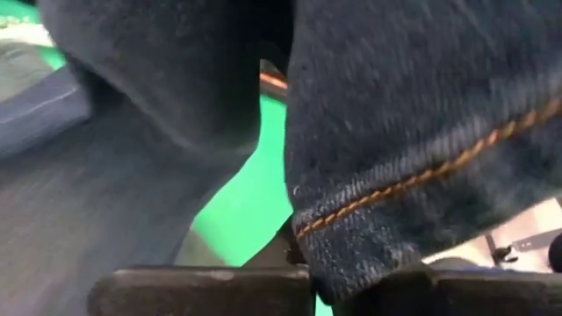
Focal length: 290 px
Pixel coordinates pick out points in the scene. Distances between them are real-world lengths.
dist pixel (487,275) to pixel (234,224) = 12.5 inches
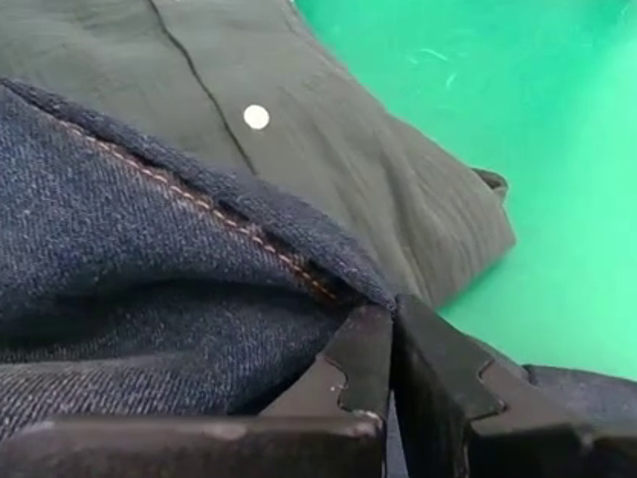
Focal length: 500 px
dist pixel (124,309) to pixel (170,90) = 5.5 inches
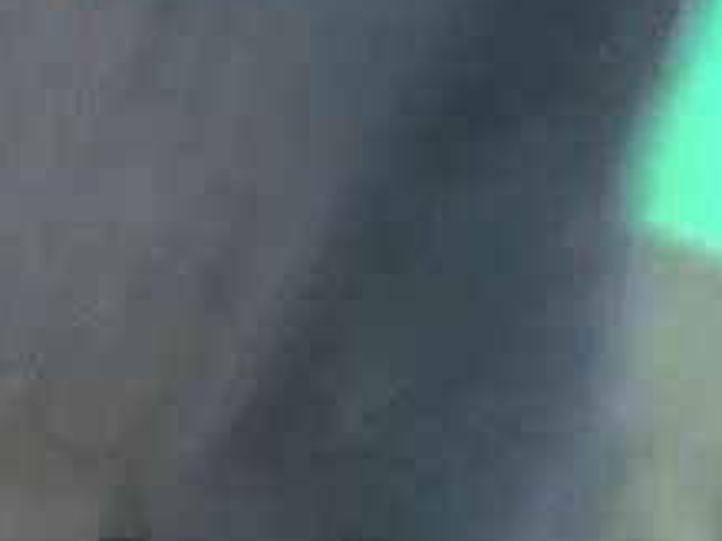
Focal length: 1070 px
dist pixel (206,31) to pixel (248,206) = 1.0 inches
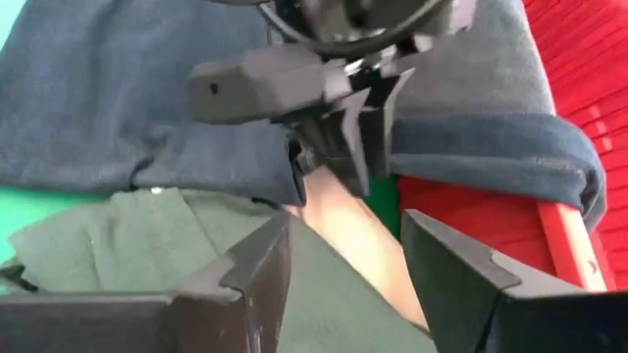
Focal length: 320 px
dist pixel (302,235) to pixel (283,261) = 6.3 inches
